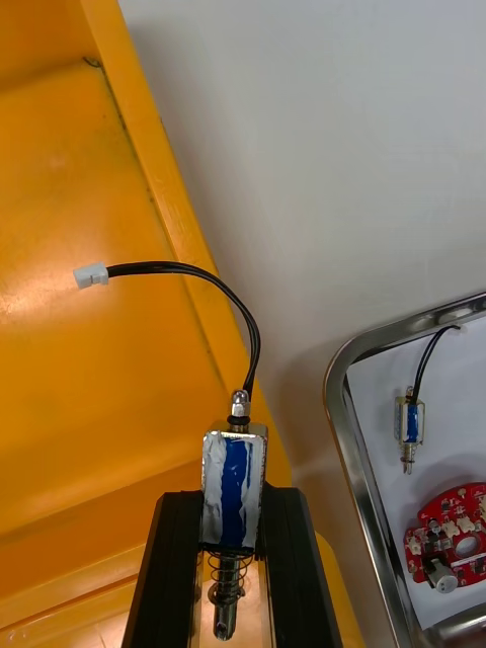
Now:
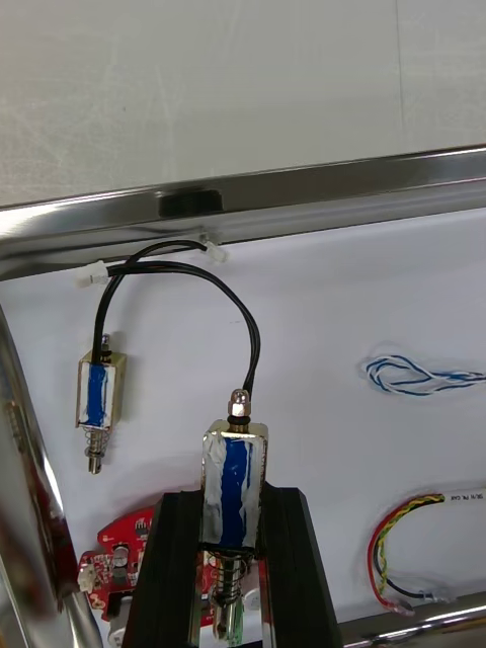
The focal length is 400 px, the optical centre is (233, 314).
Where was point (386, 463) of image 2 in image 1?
out of view
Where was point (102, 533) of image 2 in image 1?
[421, 512]
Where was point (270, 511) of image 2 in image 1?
on the gripper
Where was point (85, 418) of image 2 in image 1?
[407, 438]
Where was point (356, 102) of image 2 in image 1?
out of view
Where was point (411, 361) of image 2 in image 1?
out of view
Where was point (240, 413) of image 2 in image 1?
moved
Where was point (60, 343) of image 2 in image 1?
[378, 396]
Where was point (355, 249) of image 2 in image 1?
out of view
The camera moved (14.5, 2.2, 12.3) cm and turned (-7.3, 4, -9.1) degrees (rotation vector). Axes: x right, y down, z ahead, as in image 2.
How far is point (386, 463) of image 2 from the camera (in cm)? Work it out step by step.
Same point in image 1: out of view, so can't triangulate
Estimated depth ≈ 19.4 cm
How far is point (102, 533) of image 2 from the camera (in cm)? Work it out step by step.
Same point in image 1: (421, 512)
Lens distortion: small
Without the rotation = (421, 512) rotated by (7.3, -4, 9.1) degrees = (352, 470)
Shift in x = 352 - 102 = 250 px
Pixels from centre = 352 - 233 = 119 px
Depth = (focal length * move right - pixels from centre * move ahead) / shift = (400 * 14.5 - 119 * 12.3) / 250 = (5800 - 1463.7) / 250 = 4336.3 / 250 = 17.3 cm
